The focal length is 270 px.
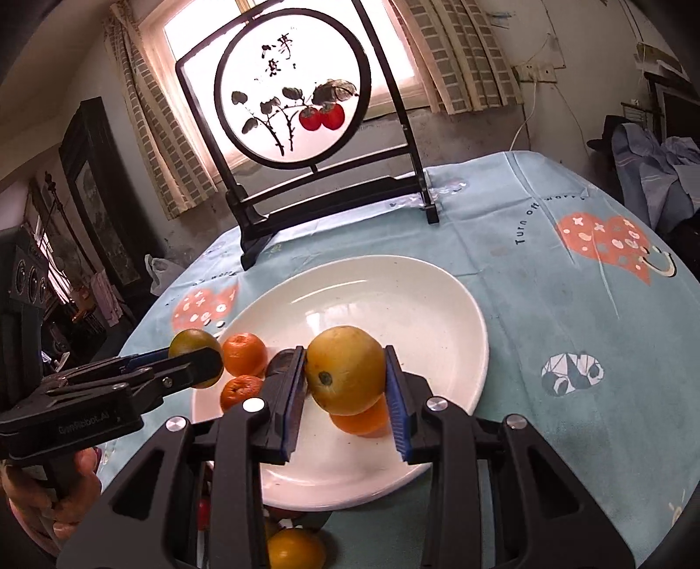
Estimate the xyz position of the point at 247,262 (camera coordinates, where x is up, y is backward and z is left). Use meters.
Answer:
(0.044, -0.485, 0.188)

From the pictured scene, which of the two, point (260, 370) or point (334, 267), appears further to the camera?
point (334, 267)

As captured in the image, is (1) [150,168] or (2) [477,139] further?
(1) [150,168]

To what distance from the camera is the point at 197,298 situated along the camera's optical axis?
17.00 inches

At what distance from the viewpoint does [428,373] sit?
0.186 m

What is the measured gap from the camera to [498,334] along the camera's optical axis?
0.617 ft

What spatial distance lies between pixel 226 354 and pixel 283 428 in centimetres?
18.4

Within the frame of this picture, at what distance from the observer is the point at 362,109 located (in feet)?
1.106

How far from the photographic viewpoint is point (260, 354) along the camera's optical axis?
0.766ft

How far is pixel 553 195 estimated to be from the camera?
0.292 m

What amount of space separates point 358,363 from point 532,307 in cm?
17.5

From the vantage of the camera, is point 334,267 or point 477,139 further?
point 477,139

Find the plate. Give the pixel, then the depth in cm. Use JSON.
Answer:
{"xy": [394, 307], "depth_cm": 25.8}

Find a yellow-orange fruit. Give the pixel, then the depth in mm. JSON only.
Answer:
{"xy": [346, 372], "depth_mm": 98}

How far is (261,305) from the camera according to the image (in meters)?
0.302

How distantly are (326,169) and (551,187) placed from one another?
0.377 m

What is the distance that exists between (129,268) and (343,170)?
162.4 cm

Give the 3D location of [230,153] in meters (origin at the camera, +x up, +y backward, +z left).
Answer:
(0.622, -1.073, 0.545)

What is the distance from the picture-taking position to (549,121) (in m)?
0.681
